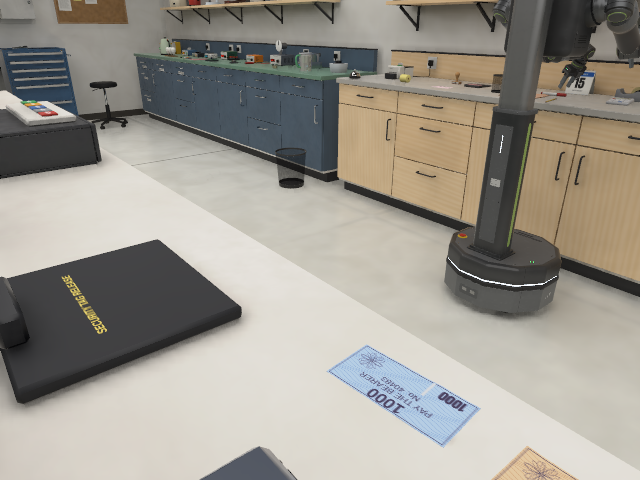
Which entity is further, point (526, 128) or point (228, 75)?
point (228, 75)

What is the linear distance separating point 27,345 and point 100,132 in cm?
617.8

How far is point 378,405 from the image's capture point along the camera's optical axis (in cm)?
48.7

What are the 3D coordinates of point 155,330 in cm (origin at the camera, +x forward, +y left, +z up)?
(57.1, 19.6, -10.8)

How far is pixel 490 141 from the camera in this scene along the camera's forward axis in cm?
207.3

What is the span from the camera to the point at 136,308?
24.22 inches

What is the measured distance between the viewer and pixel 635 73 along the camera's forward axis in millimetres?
2576

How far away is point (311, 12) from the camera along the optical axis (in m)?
4.53

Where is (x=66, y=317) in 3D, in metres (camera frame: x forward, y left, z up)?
(0.596, 0.316, -0.096)

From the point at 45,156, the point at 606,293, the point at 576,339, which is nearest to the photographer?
the point at 45,156

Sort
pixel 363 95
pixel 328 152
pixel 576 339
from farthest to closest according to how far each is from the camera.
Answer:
pixel 328 152
pixel 363 95
pixel 576 339

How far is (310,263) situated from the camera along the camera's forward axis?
2.72m

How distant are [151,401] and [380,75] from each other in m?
3.63

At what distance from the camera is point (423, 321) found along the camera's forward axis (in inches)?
86.21

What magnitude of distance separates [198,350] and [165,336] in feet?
0.14

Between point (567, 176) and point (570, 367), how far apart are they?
103.4cm

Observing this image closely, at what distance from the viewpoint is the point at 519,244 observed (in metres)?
2.34

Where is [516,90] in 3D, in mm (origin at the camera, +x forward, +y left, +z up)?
(1940, -796, 606)

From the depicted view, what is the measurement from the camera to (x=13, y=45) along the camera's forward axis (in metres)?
5.99

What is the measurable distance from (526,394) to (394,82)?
2.26 meters

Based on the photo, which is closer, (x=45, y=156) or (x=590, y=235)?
(x=45, y=156)

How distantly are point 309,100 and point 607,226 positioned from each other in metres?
2.42

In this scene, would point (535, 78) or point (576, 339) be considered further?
point (576, 339)
